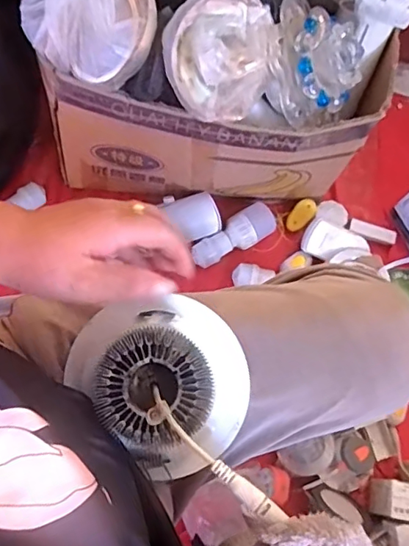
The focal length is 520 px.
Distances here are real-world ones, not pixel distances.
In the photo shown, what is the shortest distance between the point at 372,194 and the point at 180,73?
1.576ft

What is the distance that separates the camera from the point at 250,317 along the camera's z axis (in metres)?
0.394

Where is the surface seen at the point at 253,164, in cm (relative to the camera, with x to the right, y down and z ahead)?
(6.6, -15.1, 75.9)

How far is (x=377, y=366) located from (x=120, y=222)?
0.212 metres

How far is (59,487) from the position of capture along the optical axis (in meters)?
0.219

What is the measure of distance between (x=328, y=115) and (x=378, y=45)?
0.117 m

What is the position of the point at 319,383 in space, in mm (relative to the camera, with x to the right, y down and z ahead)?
(82, 81, 386)

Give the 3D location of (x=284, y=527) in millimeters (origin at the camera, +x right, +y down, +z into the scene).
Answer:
(41, 134, 274)

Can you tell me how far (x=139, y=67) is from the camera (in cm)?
60.9

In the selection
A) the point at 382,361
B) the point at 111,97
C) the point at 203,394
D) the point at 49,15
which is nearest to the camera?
the point at 203,394

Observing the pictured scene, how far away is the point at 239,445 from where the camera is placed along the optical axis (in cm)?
41.2

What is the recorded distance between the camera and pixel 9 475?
210mm

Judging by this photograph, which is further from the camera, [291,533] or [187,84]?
[187,84]

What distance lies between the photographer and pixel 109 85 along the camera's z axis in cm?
62.1

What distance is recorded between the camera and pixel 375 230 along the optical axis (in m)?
0.921

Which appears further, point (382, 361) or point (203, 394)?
point (382, 361)

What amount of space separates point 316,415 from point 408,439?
0.569 m

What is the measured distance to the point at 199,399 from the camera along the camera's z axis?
33.0cm

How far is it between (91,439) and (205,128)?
0.464 meters

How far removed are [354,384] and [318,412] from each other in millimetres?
34

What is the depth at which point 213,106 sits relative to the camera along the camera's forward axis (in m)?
0.624

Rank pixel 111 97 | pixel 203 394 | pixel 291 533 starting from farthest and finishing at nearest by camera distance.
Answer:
pixel 111 97 > pixel 203 394 > pixel 291 533

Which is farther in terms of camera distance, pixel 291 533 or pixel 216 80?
pixel 216 80
